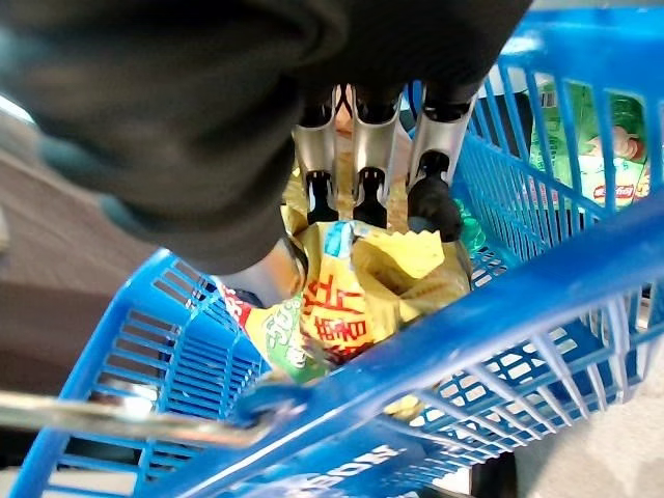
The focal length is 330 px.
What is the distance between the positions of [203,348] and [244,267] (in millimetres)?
327

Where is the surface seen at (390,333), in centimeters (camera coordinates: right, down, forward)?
(2.5, 2.3, 10.9)

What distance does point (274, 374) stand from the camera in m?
0.123

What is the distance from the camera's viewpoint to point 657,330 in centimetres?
12.6

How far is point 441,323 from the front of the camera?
84mm

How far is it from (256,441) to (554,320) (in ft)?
0.287

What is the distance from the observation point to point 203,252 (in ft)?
0.258

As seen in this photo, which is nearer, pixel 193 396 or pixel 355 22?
pixel 355 22

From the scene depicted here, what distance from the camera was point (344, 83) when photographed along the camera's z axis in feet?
0.280

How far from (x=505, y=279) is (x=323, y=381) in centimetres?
5.7

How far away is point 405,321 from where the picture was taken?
0.109m

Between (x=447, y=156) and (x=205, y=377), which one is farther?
(x=205, y=377)

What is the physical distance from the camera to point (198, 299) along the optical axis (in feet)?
1.215

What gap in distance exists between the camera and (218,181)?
6.2 cm

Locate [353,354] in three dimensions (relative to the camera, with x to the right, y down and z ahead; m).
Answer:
(0.012, 0.030, 0.111)

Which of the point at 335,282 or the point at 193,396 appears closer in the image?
the point at 335,282

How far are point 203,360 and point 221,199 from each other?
0.343 metres
